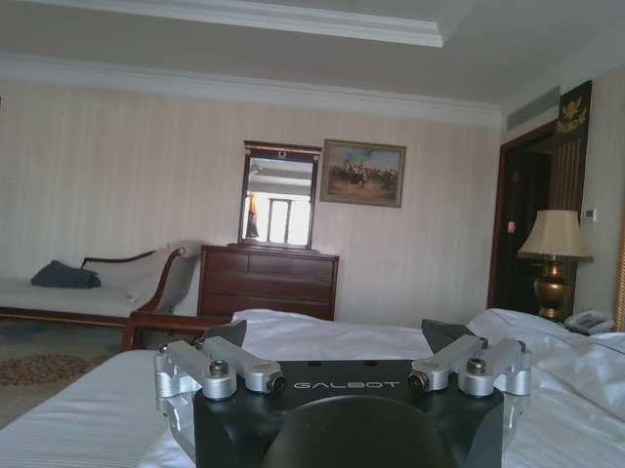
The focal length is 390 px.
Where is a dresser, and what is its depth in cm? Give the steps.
Location: (241, 277)
Edges: (200, 280), (336, 283)
Span in pixels = sqrt((336 - 200)**2 + (283 - 280)**2) = 136 px
Real span ~ 113.9 cm
Distance from the camera = focal length * real span / span in pixels = 390 * 113.9 / 136 = 326.6 cm
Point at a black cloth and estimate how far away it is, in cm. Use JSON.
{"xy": [55, 275], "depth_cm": 324.7}
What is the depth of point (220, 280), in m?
3.228
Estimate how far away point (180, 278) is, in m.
3.180
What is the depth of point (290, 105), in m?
3.719
